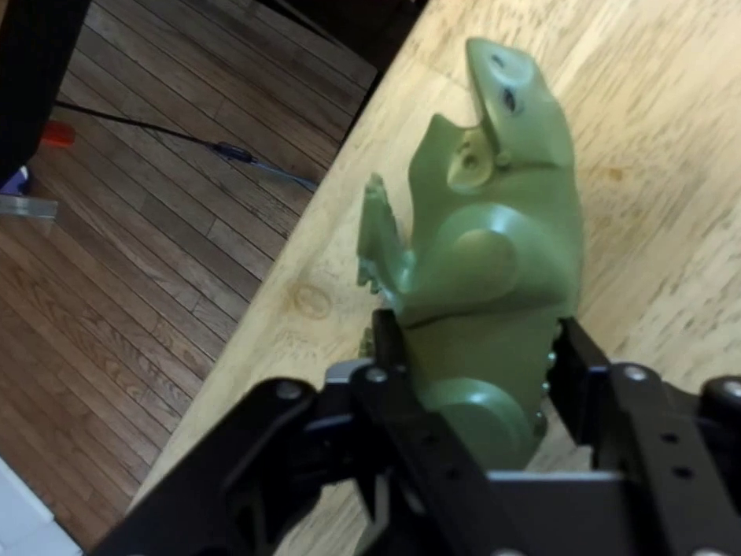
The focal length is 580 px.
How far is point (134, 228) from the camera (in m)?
1.27
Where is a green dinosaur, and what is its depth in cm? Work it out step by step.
Location: (477, 283)
Edge pixels: (358, 237), (582, 266)
Size in the image = √((582 - 358)² + (266 - 237)²) = 226 px
Physical size ≈ 5.6 cm
Distance from the camera = focal length × physical size / size in the image = 580 × 5.6 / 226 = 14.4 cm
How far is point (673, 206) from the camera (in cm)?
15.9
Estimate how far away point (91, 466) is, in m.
1.43
